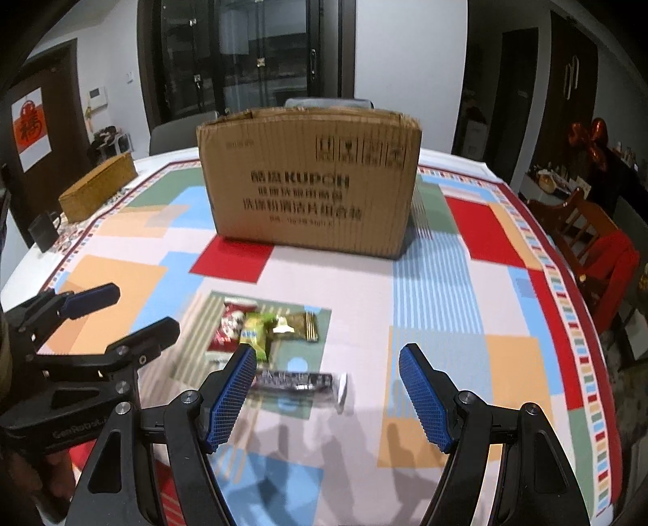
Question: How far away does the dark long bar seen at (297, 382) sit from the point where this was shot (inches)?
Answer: Its depth is about 6.7 in.

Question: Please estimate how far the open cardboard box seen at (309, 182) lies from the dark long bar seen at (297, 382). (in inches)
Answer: The distance is about 7.1 in.

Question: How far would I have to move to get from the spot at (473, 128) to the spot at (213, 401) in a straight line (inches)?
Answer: Somewhere around 145.5 in.

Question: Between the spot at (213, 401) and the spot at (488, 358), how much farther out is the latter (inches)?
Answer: The spot at (488, 358) sits 4.7 in further back.

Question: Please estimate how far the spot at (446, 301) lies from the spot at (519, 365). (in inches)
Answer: I'd say 4.2 in.

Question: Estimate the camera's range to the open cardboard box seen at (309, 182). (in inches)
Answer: I'd say 9.1 in.

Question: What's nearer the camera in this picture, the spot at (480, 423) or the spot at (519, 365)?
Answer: That's the spot at (480, 423).

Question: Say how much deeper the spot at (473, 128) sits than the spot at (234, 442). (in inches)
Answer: Just about 90.7 in.

